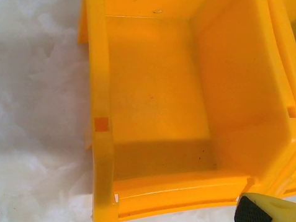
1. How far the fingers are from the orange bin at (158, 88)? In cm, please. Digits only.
14.0
